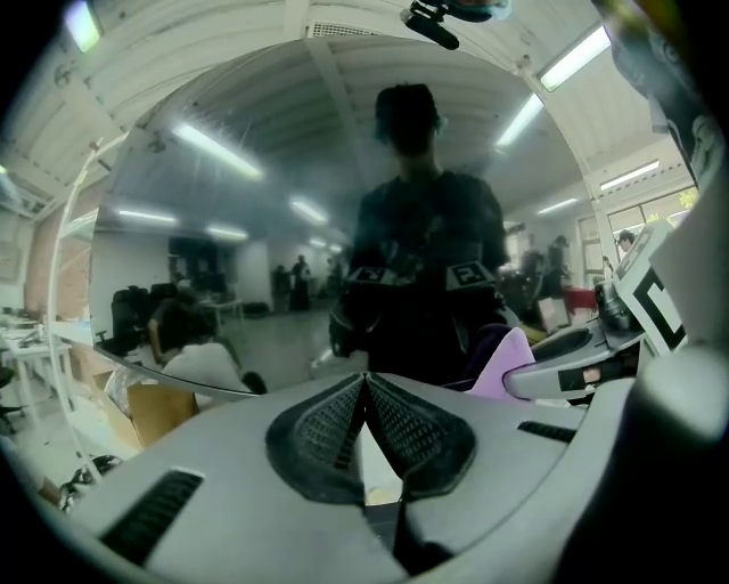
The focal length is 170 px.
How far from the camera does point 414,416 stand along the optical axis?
0.06m

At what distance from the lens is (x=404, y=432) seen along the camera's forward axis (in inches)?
2.62

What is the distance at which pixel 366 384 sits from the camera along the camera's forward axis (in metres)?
0.10

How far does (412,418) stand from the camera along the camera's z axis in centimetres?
6.3

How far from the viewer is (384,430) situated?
0.263 feet

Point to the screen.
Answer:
(286, 228)
